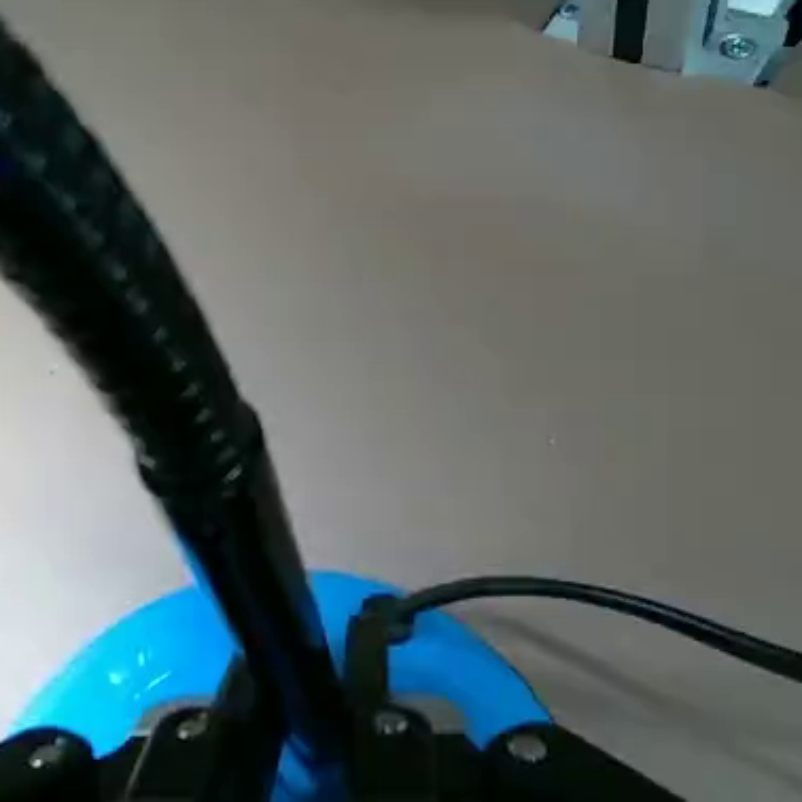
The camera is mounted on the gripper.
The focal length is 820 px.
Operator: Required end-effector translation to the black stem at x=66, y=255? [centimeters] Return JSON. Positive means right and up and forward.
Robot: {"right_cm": -1.1, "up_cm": 7.3, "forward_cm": -9.3}
